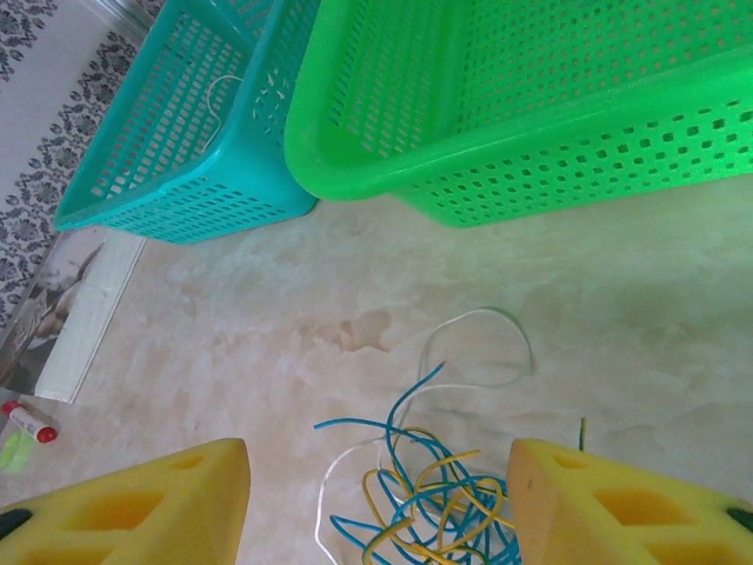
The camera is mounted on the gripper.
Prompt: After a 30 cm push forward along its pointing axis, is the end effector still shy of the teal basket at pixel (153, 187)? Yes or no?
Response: No

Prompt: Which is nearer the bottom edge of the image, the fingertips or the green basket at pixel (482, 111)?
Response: The fingertips

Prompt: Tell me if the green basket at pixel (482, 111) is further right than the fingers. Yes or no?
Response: Yes

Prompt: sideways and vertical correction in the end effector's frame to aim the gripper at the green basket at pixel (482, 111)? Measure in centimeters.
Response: right by 6.8, up by 4.6

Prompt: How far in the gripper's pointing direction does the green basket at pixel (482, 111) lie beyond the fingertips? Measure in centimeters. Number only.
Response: 24.6

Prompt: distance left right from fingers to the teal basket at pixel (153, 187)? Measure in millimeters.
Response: left by 142

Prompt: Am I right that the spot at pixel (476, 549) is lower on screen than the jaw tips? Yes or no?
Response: Yes

